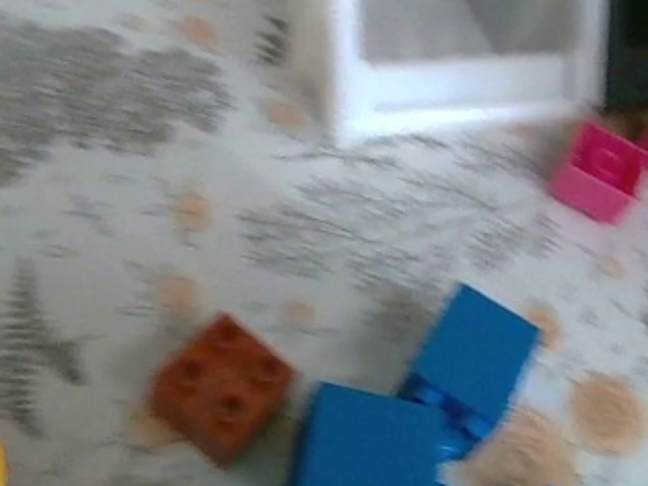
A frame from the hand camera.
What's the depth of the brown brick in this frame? 9.3 in
